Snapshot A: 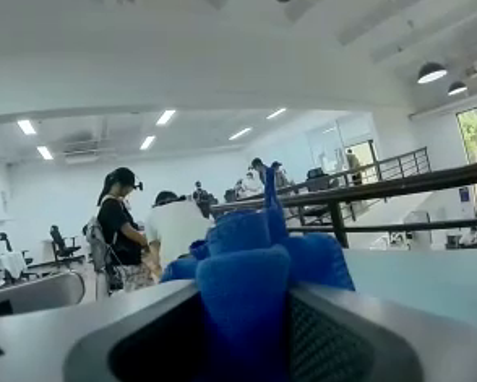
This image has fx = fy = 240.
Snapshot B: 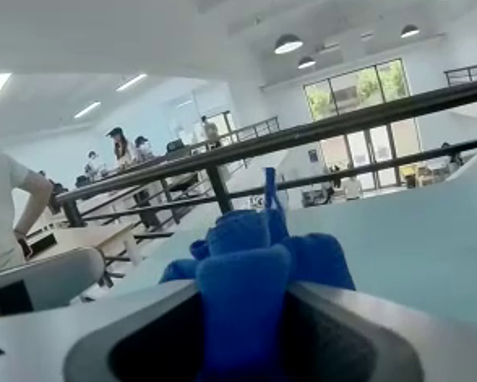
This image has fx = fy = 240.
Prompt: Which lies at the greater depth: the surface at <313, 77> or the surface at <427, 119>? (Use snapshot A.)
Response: The surface at <427, 119>.

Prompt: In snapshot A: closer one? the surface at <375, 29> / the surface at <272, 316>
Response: The surface at <272, 316>.

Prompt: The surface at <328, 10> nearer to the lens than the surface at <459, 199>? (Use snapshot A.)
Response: Yep.

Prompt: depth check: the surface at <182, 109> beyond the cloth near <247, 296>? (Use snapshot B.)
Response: Yep.

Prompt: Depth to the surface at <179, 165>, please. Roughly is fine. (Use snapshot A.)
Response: About 657 cm.

